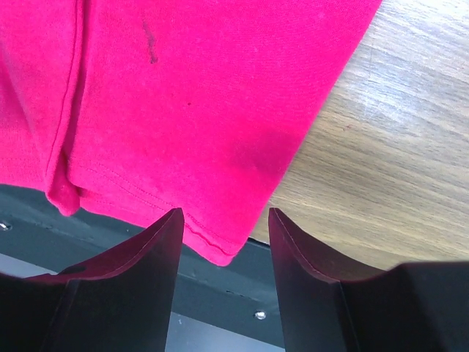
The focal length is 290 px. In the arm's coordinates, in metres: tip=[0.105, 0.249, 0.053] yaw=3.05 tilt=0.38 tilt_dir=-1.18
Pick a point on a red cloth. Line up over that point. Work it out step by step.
Red cloth: at (143, 108)
Where the gripper would land: (238, 176)
Gap right in the image ≈ -0.055 m
Gap up in the image ≈ 0.043 m
Image right, in the arm's axes = (cos(yaw), sin(yaw)) = (cos(3.05), sin(3.05)) = (-0.996, 0.091)
Image up, in the arm's axes = (-sin(yaw), cos(yaw)) = (-0.091, -0.996)
Move = gap right × image right + gap up × image up = -0.055 × (-0.996, 0.091) + 0.043 × (-0.091, -0.996) = (0.051, -0.048) m
Goal = tip + move = (0.105, 0.249) + (0.051, -0.048) = (0.156, 0.201) m
Distance to move = √(0.051² + (-0.048)²) = 0.070 m
Lined up before the move (within 0.02 m)? 0.070 ≥ 0.02, so no
